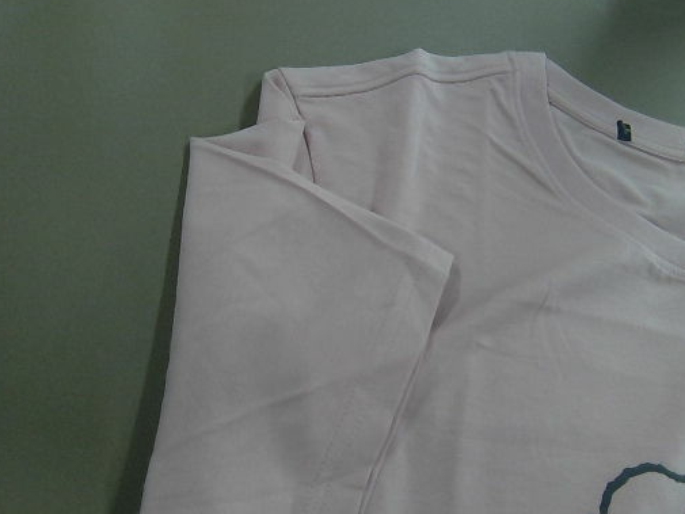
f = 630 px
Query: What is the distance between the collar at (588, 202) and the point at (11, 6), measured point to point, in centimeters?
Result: 27.8 cm
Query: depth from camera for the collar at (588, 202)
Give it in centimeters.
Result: 31.6 cm
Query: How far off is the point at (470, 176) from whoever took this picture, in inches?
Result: 11.9 in
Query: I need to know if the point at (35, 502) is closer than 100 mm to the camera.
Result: no
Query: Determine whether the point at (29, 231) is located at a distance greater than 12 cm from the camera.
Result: yes
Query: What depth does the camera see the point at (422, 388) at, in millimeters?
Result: 258 mm
